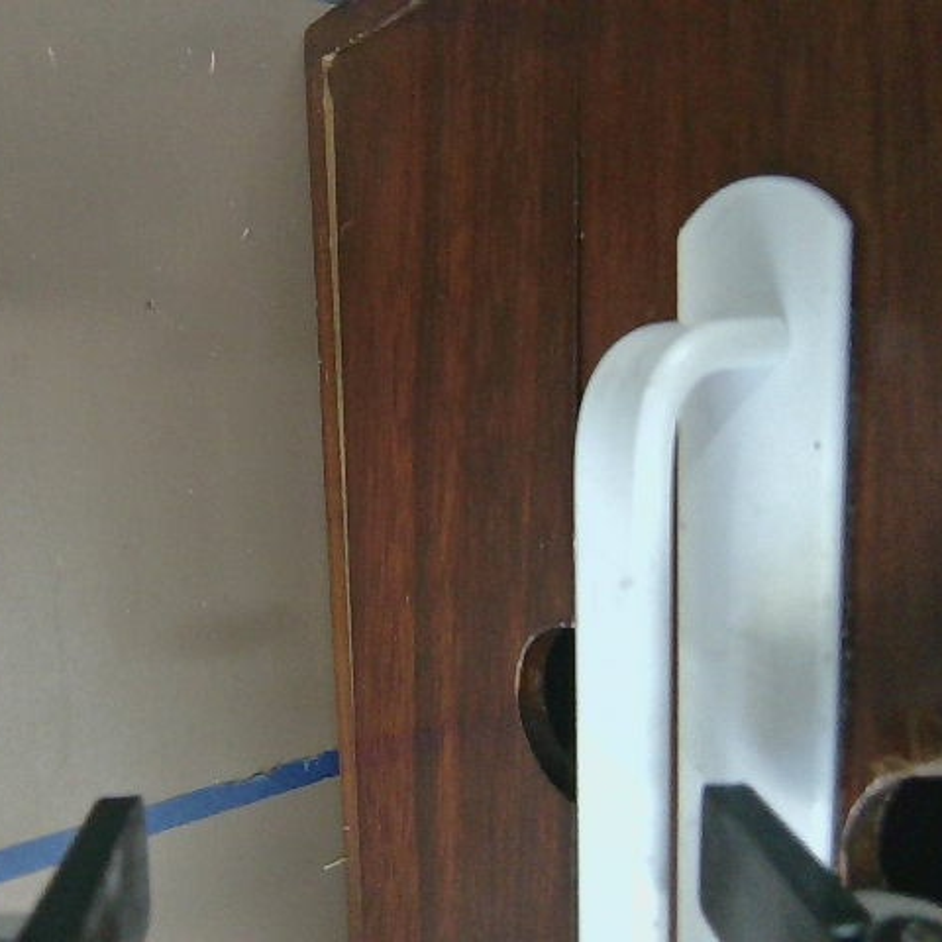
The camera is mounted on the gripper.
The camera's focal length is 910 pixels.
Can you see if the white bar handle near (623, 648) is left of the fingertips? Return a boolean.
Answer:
false
